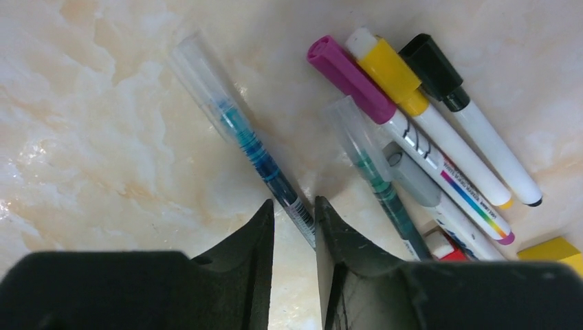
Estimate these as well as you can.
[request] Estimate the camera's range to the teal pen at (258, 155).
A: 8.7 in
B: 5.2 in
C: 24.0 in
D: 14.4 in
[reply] B: 5.2 in
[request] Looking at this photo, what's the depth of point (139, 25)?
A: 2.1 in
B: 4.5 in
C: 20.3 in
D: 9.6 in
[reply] B: 4.5 in
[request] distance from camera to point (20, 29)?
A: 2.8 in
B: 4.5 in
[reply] B: 4.5 in
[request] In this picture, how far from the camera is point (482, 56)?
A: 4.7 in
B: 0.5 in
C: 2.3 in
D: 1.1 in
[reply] A: 4.7 in
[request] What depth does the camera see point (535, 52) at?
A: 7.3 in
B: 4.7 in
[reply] B: 4.7 in
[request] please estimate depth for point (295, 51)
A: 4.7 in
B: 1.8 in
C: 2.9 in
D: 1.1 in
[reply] A: 4.7 in
